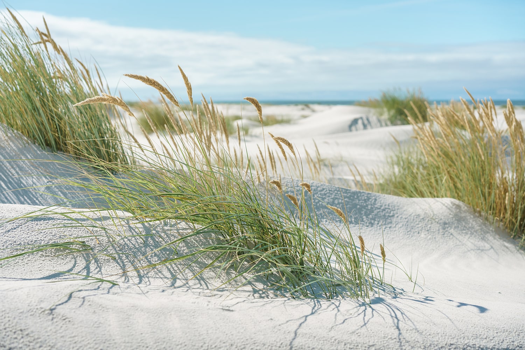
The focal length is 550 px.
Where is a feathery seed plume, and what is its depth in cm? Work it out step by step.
Location: (107, 101)
Edge pixels: (73, 104), (129, 107)
Apparent size = √((129 - 73)² + (107 - 104)²) = 56 px
True size ≈ 19.0 cm
Distance = focal length × true size / apparent size = 550 × 19.0 / 56 = 186.6 cm
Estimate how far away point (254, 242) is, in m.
2.088
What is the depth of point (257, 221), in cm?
205.7
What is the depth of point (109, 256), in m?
1.944
